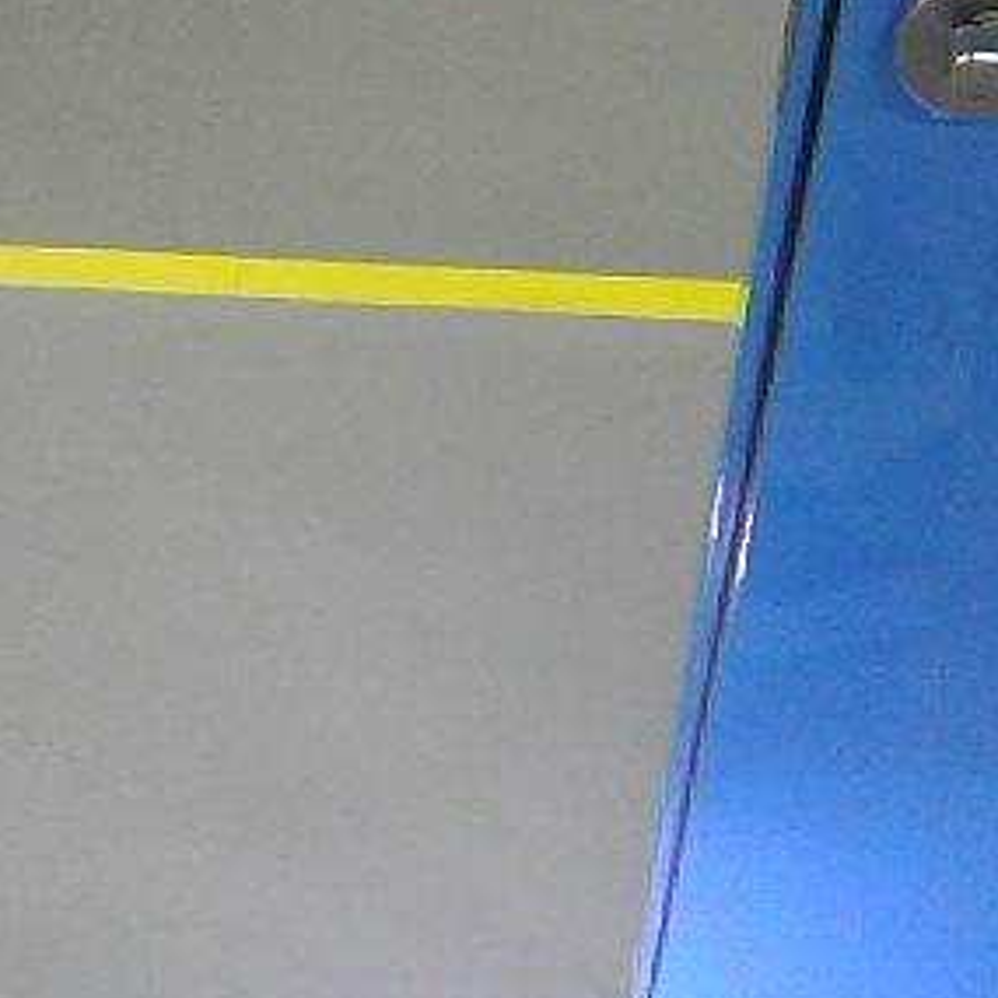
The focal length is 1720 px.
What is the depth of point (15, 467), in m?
1.599
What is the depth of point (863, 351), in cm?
64.0
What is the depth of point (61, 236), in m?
1.793
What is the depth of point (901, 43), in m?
0.528
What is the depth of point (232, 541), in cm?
155.0
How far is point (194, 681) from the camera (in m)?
1.460
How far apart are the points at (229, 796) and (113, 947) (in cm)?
14.5
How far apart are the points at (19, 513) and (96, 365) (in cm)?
18.1
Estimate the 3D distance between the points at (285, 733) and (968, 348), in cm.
92.2
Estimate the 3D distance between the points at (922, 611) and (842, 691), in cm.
8.1
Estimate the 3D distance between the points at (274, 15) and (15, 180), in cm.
37.3
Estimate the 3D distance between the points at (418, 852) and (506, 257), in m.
0.645
